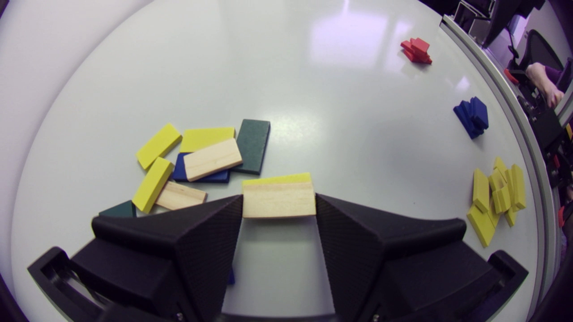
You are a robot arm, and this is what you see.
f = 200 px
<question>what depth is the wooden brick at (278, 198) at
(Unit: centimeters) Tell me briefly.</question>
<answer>It's about 14.3 cm away.</answer>
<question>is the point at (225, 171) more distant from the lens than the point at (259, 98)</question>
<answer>No</answer>
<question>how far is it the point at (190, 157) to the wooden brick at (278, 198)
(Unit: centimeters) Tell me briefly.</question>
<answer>Straight line: 6.8 cm.</answer>
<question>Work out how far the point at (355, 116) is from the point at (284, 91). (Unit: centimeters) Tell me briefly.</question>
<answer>I get 6.5 cm.</answer>
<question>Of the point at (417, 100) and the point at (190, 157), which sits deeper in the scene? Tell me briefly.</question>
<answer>The point at (417, 100) lies farther out.</answer>
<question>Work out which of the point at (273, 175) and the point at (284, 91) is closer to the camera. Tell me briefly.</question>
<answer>The point at (273, 175) sits closer.</answer>
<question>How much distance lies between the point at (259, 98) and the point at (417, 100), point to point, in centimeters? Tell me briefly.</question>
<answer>My estimate is 15.9 cm.</answer>
